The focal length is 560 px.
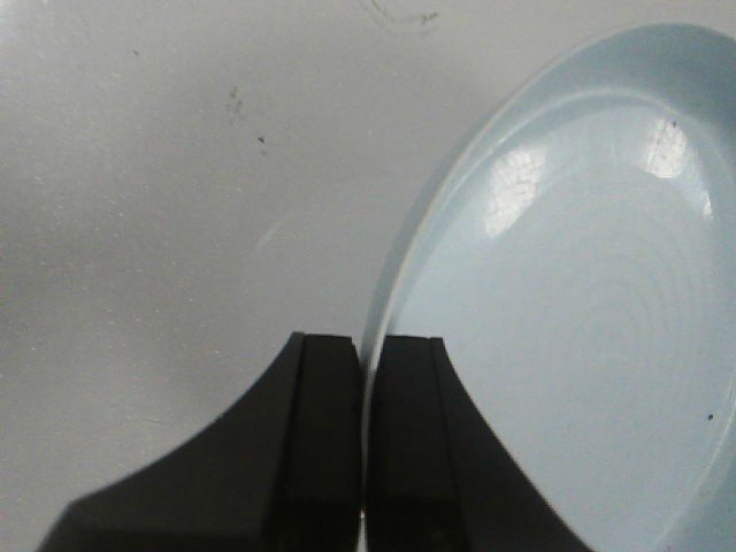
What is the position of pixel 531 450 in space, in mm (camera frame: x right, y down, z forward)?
(45, 55, 156)

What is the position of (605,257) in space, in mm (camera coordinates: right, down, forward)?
(65, 2, 156)

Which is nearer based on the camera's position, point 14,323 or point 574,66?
point 574,66

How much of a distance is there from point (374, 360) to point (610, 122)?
0.303ft

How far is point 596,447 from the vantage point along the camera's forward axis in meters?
0.17

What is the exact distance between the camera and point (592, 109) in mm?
147

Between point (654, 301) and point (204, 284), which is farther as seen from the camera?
point (204, 284)

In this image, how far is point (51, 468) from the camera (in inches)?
7.11

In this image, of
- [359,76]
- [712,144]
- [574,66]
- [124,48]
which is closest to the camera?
[574,66]

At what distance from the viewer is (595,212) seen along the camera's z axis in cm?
15.3

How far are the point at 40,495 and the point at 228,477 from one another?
0.481 ft

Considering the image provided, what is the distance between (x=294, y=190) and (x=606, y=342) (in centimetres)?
12.1

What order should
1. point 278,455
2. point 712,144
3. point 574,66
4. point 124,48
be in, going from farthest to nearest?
1. point 124,48
2. point 712,144
3. point 574,66
4. point 278,455

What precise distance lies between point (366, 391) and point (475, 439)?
0.087ft

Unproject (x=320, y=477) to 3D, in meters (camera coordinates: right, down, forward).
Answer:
(-0.006, 0.030, 0.075)

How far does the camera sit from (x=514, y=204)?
0.14 meters

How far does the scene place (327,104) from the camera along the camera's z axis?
22.3cm

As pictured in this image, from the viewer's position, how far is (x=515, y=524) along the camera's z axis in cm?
6.8

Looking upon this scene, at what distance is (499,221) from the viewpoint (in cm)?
14.1

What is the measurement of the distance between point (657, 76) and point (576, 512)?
124 mm

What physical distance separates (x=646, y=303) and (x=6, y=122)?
0.21m

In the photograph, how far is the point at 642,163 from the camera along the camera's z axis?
0.16 meters
